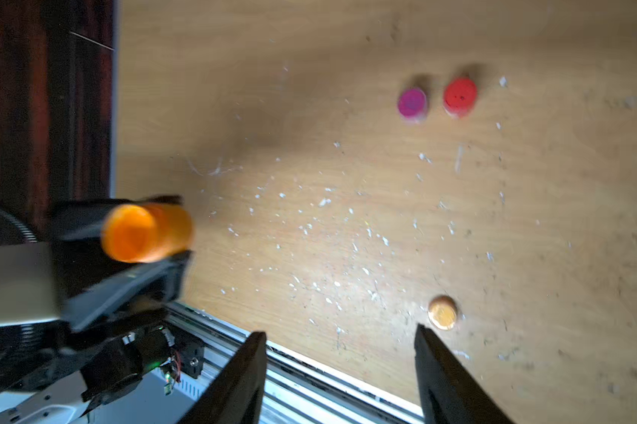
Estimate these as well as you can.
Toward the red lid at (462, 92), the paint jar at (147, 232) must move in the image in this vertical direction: up.
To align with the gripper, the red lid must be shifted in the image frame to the left.
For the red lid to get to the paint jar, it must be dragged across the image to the left.
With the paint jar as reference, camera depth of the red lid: farther.
